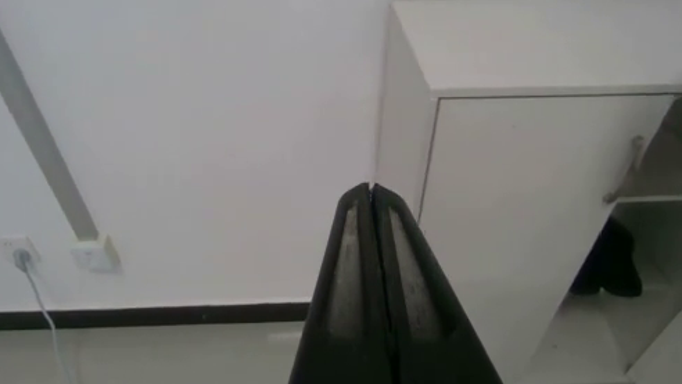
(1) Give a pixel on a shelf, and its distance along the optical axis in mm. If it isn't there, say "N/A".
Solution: (668, 185), 699 millimetres
